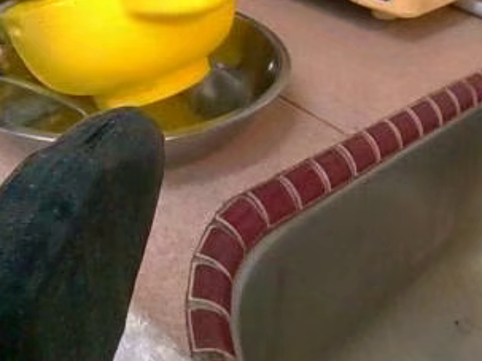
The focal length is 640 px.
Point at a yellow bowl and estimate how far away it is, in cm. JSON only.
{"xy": [123, 35], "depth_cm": 25.8}
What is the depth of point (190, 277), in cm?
22.3
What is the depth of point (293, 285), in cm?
29.1
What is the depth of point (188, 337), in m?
0.200
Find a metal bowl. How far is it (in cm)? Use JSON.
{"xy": [250, 64], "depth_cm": 34.1}
